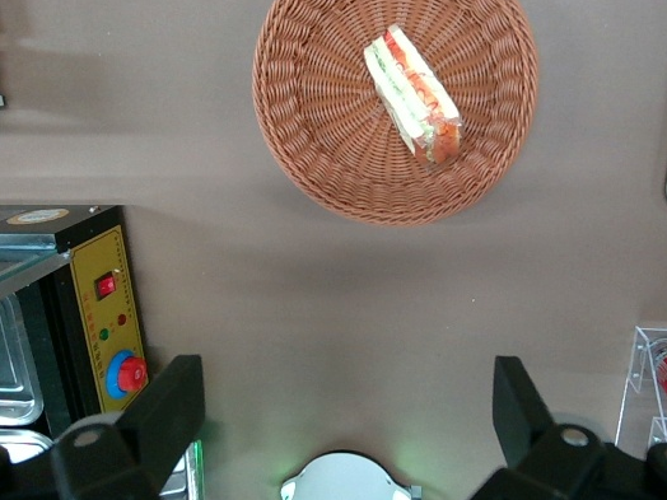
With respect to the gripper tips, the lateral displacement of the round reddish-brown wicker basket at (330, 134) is 5.3 cm to the left.
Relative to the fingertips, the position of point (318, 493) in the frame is lower.
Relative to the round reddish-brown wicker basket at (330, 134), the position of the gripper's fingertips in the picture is lower.
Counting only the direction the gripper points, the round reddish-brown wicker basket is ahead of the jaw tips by 41.6 cm.
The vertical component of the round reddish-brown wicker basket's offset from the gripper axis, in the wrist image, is 6.5 cm up.
